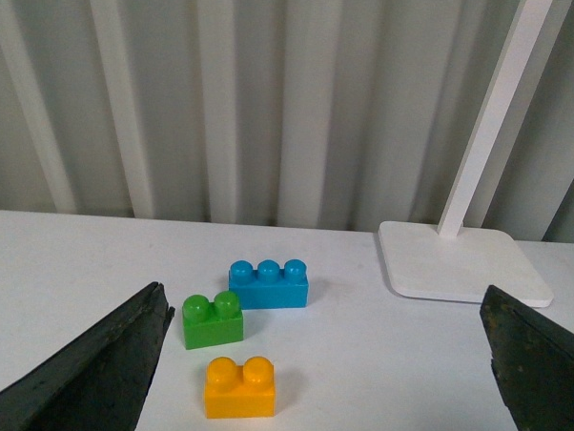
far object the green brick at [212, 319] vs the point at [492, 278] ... The point at [492, 278].
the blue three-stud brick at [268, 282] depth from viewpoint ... 46.1 cm.
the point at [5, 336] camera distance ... 42.8 cm.
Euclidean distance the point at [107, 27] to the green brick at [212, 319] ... 43.1 cm.
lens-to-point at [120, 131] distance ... 61.5 cm.
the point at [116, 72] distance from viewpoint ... 56.2 cm.
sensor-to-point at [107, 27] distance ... 53.2 cm.
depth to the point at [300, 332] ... 45.6 cm.
